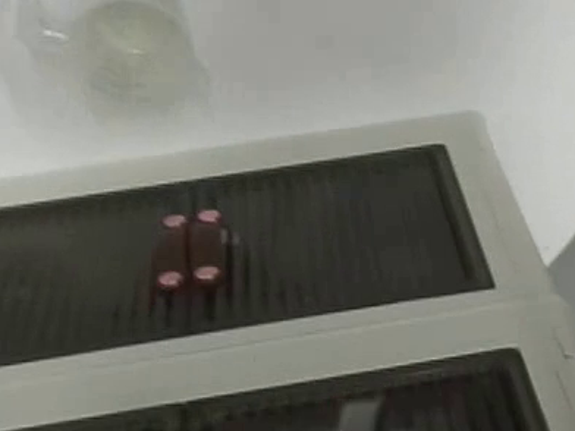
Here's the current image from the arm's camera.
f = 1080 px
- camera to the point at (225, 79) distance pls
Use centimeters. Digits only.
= 83.8
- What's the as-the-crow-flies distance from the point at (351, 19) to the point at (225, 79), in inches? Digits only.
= 4.1
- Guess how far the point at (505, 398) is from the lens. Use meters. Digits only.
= 0.560
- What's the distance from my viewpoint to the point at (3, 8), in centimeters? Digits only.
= 81.3
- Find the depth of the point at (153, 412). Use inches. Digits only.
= 24.0
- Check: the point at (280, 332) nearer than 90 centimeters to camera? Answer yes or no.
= yes
